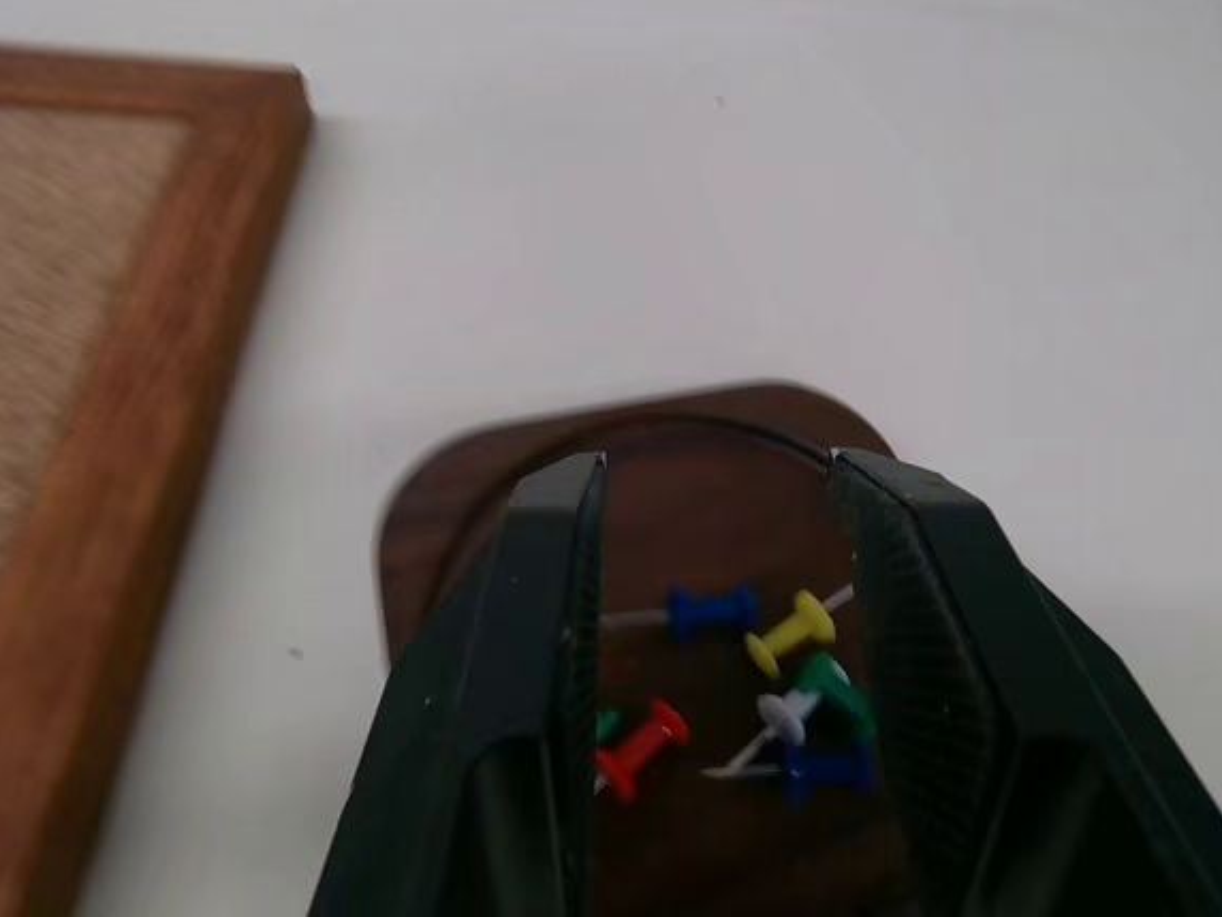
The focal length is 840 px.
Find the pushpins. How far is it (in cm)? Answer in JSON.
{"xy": [785, 638], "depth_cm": 13.2}
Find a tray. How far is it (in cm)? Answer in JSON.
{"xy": [424, 535], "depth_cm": 12.6}
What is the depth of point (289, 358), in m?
0.158
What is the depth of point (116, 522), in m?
0.125
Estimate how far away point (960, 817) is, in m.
0.064
